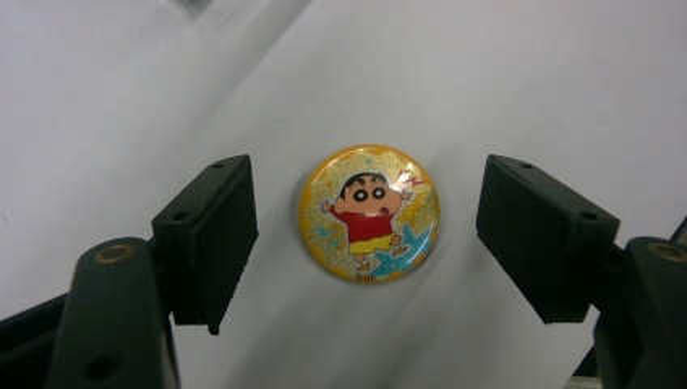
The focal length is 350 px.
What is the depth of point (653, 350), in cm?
4.8
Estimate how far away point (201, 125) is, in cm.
11.9
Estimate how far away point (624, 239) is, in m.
0.120
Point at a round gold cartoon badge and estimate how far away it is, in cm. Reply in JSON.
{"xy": [368, 209], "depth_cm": 10.9}
